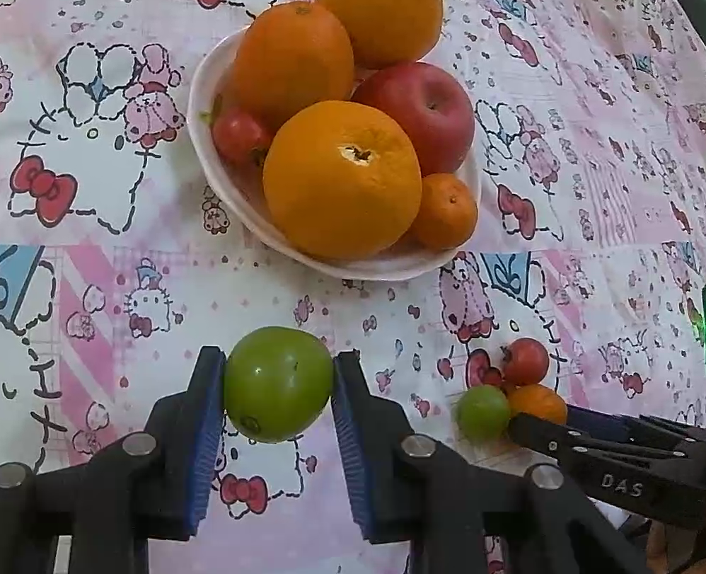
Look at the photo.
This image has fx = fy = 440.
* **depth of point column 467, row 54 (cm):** 36.9
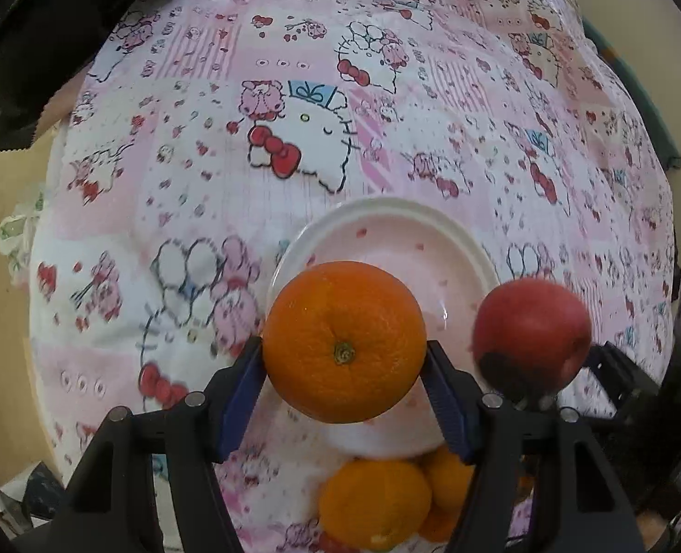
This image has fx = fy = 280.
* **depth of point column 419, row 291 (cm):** 23.3
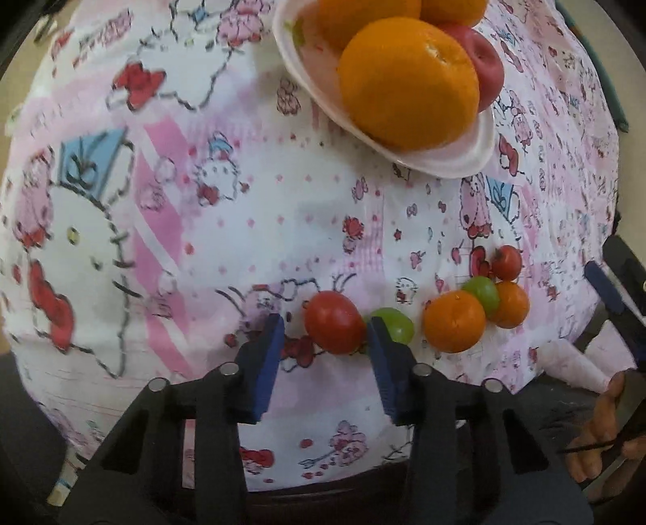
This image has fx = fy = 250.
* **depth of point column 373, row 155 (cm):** 14.4
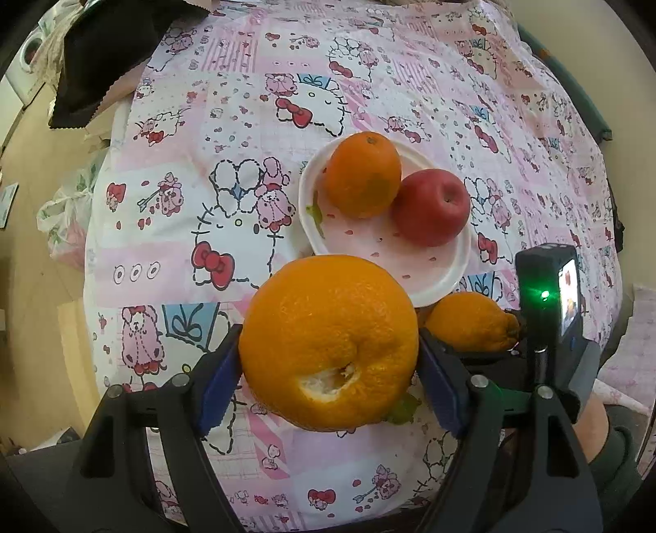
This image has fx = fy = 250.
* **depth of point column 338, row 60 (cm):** 32.7
